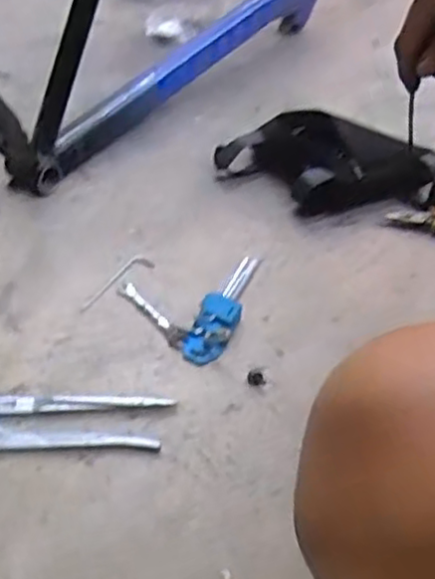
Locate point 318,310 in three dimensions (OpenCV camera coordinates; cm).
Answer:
(11.4, 2.5, 81.2)

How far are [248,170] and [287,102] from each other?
0.742 ft

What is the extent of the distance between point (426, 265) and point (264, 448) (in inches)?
14.36

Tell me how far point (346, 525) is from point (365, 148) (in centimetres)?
76.0

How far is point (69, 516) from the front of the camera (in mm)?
601

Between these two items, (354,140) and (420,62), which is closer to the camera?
(420,62)

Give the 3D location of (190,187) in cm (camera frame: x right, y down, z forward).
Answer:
(-3.8, -14.0, 96.1)

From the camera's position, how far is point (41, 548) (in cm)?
57.7

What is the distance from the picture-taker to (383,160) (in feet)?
3.076

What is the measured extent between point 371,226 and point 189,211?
0.789 feet

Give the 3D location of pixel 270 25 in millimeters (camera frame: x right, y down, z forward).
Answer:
(93, -478, 1286)

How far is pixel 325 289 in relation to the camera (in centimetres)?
84.7

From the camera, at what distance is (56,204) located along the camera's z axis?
89.4cm

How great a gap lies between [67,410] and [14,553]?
0.145m

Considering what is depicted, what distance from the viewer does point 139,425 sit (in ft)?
2.196

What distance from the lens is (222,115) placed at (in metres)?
1.076

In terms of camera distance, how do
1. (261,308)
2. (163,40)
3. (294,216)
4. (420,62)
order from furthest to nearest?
(163,40) → (294,216) → (261,308) → (420,62)

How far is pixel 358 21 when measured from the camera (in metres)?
1.412

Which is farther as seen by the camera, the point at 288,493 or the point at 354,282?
the point at 354,282

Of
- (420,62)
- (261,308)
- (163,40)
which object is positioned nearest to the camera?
(420,62)

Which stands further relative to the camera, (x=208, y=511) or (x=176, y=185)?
(x=176, y=185)

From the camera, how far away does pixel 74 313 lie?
0.766m

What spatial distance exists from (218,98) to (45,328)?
56.6 centimetres
